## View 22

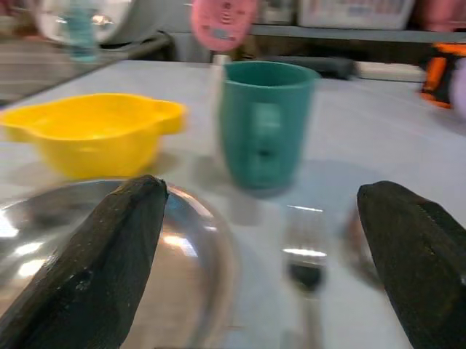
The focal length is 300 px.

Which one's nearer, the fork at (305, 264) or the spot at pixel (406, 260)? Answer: The spot at pixel (406, 260)
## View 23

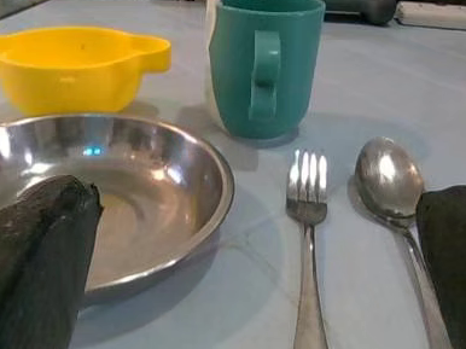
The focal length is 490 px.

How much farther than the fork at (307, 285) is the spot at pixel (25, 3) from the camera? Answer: 48.4 centimeters
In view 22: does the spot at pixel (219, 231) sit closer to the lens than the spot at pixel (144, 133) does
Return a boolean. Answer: True
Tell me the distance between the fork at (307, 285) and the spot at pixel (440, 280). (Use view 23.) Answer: 13.3 centimeters
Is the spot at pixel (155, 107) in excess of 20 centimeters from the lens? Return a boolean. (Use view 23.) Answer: True
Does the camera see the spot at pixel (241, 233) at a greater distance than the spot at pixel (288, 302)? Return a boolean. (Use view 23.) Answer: True
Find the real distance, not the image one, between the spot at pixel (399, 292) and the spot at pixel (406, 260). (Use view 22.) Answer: 1.0 centimeters
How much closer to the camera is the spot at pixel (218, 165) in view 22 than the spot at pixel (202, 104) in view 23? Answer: 11.8 centimeters
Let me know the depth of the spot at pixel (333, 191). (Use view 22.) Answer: 25.4 centimeters
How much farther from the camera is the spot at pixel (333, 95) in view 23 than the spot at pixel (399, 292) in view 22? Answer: 36.0 centimeters
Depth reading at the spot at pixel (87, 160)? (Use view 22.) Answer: 20.6 centimeters
